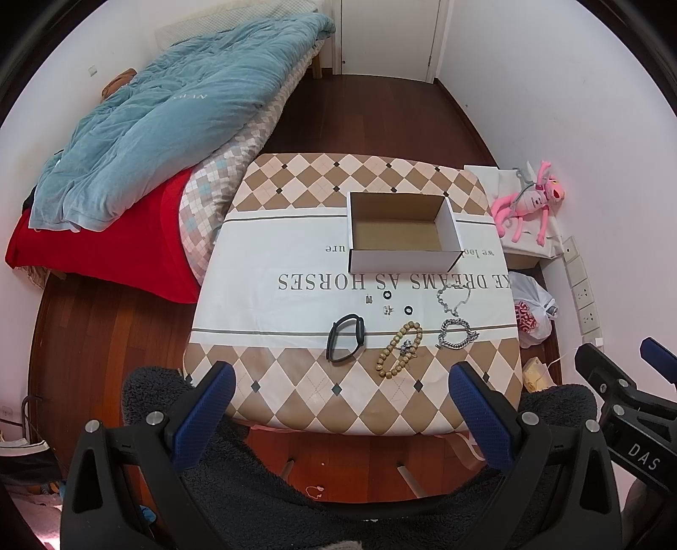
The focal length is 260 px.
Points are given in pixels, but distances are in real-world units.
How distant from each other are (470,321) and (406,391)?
0.164 meters

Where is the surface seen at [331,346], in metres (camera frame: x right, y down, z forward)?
(-0.013, 0.088, 0.377)

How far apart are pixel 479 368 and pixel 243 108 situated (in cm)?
79.8

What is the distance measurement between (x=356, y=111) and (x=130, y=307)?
1743 mm

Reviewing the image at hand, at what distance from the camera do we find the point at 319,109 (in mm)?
1467

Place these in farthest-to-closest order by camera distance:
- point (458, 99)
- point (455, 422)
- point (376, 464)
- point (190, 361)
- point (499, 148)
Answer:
point (458, 99), point (499, 148), point (376, 464), point (190, 361), point (455, 422)

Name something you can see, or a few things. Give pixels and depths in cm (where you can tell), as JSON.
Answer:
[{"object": "wooden bead bracelet", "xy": [400, 348]}, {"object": "empty white cardboard box", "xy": [402, 232], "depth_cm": 47.0}, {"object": "heavy silver chain bracelet", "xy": [456, 334]}, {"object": "diamond-patterned cloth", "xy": [296, 262], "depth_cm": 44.5}, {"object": "teal duvet", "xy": [169, 114], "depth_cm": 41.4}, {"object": "black wristband", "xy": [346, 337], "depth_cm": 39.0}]

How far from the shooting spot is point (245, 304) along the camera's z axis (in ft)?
1.350

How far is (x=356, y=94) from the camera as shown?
5.197 feet

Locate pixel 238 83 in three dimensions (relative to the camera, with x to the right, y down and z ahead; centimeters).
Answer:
(-28.7, -57.5, 52.1)

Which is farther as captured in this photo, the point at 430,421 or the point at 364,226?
the point at 364,226

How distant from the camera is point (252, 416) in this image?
33.9cm

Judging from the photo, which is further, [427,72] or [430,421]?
[427,72]

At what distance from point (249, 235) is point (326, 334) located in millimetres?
242

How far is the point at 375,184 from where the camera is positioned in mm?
527

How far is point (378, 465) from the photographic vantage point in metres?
0.663

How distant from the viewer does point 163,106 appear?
0.419 meters

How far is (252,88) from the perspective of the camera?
0.549m
